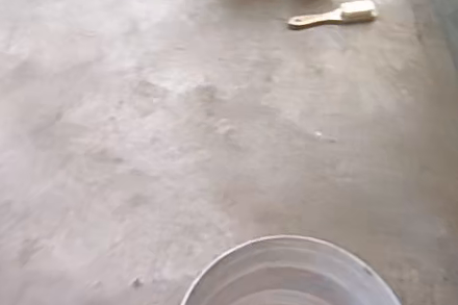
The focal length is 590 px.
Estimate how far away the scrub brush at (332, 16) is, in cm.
127.9
